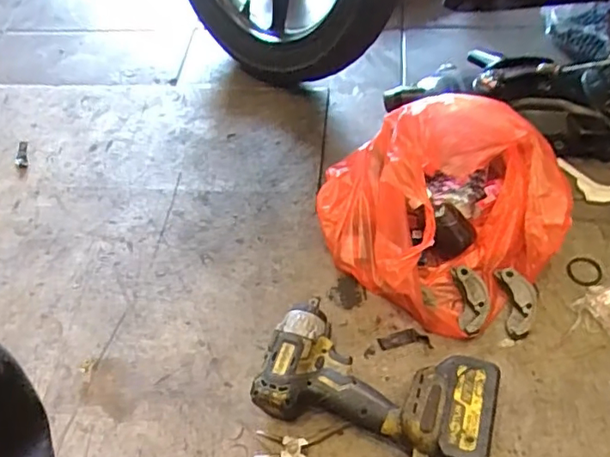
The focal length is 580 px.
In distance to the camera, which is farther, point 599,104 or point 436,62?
point 436,62

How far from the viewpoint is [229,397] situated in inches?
27.47

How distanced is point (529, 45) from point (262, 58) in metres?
0.556

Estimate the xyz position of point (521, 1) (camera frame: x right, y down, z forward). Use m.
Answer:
(0.309, -0.325, 0.824)

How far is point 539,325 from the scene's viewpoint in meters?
0.714

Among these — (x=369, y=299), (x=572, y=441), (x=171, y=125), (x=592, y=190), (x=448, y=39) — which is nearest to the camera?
(x=572, y=441)

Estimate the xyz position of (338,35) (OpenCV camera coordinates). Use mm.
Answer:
(51, -289, 864)

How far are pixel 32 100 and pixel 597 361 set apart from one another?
3.318ft

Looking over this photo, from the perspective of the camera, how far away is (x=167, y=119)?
1.014 metres

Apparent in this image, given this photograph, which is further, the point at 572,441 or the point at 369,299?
the point at 369,299

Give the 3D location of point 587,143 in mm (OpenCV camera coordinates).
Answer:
(420, -126, 858)

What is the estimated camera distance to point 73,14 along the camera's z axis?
1203 mm

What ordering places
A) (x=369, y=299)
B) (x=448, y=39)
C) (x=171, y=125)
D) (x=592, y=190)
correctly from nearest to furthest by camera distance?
(x=369, y=299), (x=592, y=190), (x=171, y=125), (x=448, y=39)

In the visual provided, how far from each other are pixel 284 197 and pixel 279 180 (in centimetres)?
3.2

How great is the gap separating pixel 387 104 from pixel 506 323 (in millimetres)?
385

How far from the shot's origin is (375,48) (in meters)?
1.052

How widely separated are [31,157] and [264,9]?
50.2cm

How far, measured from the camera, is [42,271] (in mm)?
834

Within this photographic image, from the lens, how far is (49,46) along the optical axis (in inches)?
46.27

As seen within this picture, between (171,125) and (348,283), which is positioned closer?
(348,283)

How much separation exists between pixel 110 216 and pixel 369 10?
0.490 meters

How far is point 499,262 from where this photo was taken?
0.758 meters

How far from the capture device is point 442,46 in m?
1.106
